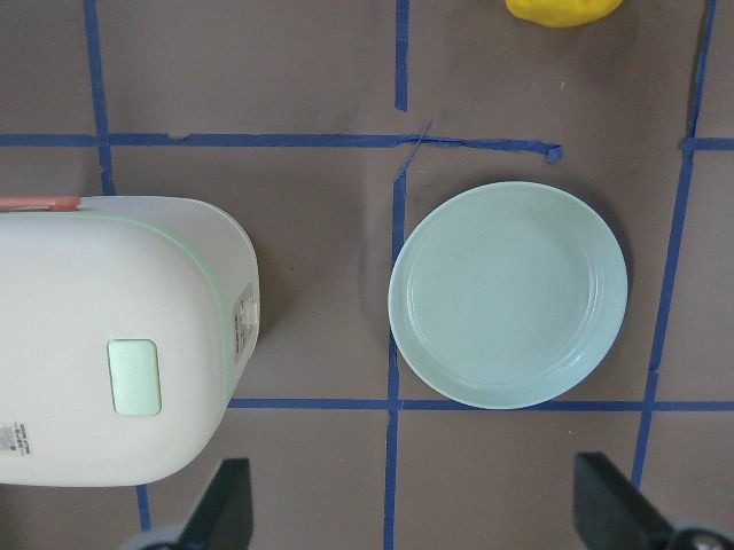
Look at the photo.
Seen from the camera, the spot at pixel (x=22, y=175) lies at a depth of seventeen inches.
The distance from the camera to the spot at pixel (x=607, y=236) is seventeen inches.
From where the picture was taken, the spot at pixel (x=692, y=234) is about eighteen inches away.
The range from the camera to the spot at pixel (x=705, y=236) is eighteen inches.
